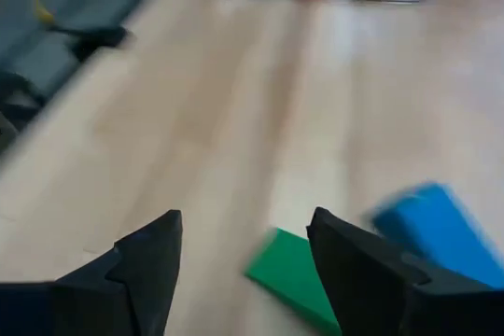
Suppose the green block at pixel (x=287, y=274) stays put and the blue block at pixel (x=437, y=229) is blown toward it. Would the blue block at pixel (x=437, y=229) drift to the right in the photo?

No.

If the column index for the blue block at pixel (x=437, y=229) were accidentally copied from the green block at pixel (x=287, y=274), would it be too small or too large, with columns numbered left to right?

Too small.

